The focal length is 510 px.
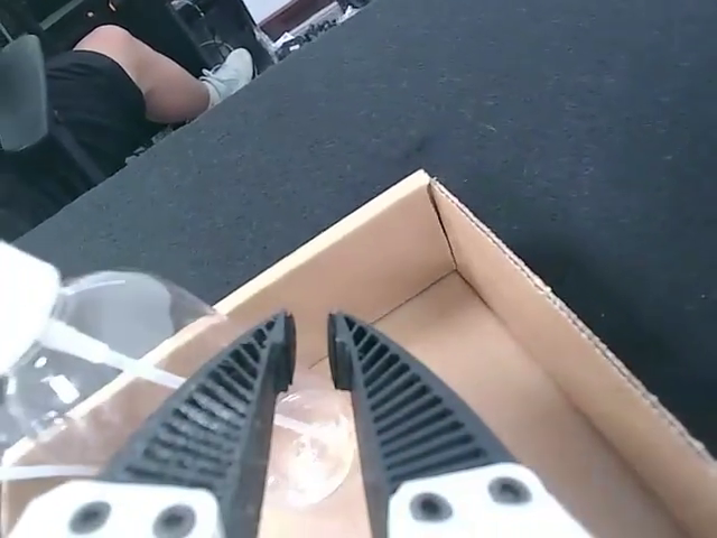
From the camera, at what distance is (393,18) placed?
0.27 metres

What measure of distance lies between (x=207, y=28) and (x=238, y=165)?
1386 mm

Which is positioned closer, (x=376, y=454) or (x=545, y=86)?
(x=376, y=454)

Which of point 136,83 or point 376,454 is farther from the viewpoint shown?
point 136,83

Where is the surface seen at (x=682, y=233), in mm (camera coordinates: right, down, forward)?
(105, -9, 162)

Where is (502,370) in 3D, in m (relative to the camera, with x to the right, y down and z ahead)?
(0.048, 0.034, 0.162)

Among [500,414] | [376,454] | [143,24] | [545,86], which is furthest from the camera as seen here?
[143,24]

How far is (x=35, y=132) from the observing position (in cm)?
64.0

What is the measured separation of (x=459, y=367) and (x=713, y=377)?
7.0 centimetres

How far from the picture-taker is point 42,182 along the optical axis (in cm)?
75.5

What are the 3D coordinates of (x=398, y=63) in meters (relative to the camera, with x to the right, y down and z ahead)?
(0.024, -0.098, 0.252)

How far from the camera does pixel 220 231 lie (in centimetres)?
24.1

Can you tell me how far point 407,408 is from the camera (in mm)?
98

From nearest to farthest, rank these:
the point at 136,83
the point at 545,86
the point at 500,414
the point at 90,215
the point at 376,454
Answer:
the point at 376,454 → the point at 500,414 → the point at 545,86 → the point at 90,215 → the point at 136,83

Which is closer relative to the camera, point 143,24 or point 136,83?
point 136,83

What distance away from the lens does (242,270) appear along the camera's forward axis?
0.735 ft

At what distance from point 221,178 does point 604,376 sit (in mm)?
202

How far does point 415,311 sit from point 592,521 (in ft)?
0.27

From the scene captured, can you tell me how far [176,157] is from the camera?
0.28 meters

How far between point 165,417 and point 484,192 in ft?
0.48

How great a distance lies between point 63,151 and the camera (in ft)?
2.53

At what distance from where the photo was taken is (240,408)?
9.8 centimetres

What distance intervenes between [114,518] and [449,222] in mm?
114
